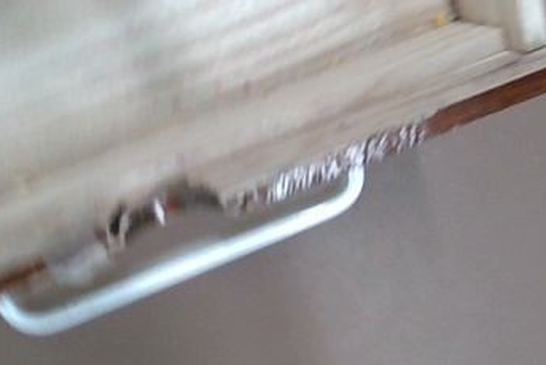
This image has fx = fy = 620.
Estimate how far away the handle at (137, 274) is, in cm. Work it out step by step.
Real size ≈ 16.1 cm
Edge pixels: (5, 321), (357, 197)
Size in pixels = √((357 - 5)² + (321 - 197)²) = 373 px
Depth = focal length × real size / size in pixels = 620 × 16.1 / 373 = 26.8 cm
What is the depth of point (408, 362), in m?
0.471
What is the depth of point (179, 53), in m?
0.267
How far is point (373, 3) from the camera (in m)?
0.273
